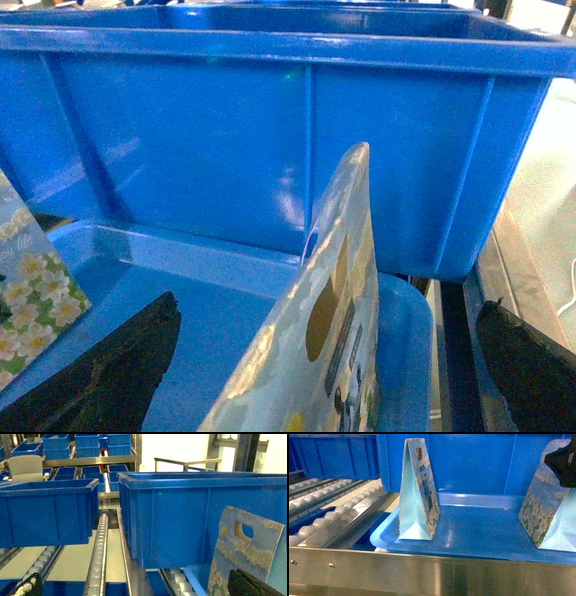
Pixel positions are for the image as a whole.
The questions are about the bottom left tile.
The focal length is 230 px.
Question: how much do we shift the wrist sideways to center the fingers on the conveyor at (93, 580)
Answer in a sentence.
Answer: The side-to-side move that centers the gripper on the conveyor at (93, 580) is 58mm to the left.

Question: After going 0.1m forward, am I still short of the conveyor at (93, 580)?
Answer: yes

